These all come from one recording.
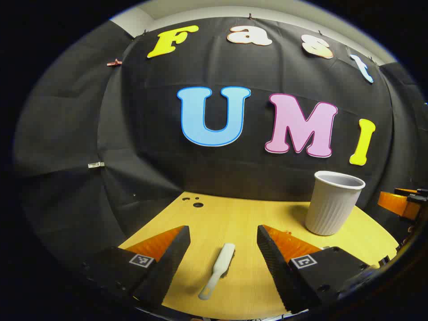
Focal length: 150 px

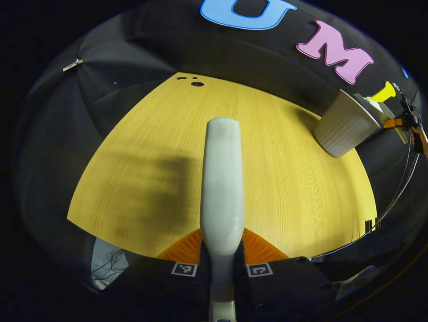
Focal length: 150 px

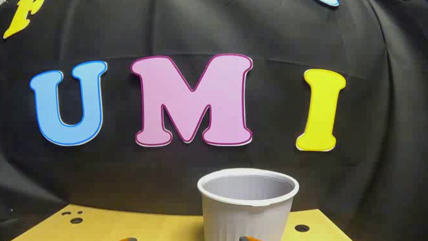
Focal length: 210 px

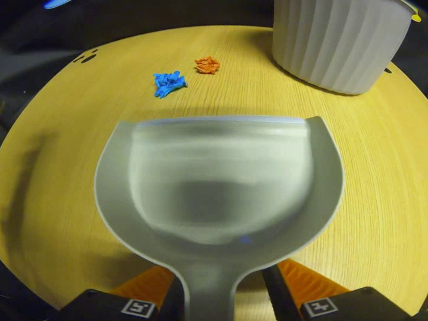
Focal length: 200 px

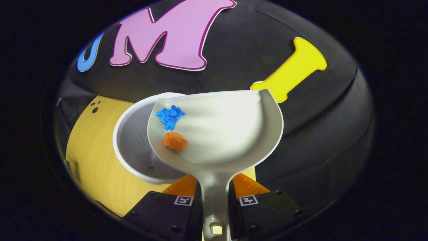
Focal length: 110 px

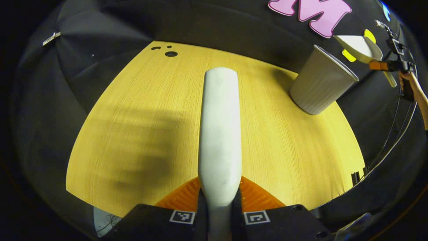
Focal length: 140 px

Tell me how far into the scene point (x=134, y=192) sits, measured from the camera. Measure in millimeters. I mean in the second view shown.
219 mm.

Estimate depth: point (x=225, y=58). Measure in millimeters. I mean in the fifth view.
199 mm.

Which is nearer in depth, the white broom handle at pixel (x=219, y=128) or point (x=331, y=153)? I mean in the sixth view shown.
The white broom handle at pixel (x=219, y=128).

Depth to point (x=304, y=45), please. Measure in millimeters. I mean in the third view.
593 mm.

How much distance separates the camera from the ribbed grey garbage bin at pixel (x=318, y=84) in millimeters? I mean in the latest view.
352 mm.

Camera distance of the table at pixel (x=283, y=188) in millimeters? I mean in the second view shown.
284 mm.

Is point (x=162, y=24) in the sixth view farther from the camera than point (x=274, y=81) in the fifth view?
Yes.

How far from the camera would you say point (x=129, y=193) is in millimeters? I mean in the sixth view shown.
195 mm.

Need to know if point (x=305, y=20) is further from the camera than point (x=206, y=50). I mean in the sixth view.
No.

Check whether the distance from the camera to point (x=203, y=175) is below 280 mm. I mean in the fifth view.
Yes.

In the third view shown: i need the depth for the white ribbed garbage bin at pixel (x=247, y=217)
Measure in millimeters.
317 mm.

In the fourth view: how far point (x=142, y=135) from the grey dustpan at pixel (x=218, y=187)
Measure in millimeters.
100 mm.

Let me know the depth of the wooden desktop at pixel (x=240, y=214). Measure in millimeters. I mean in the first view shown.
560 mm.

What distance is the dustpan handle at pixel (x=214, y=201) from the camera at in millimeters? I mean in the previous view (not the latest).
78 mm.

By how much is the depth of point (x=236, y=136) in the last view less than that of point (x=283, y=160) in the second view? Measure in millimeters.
218 mm.

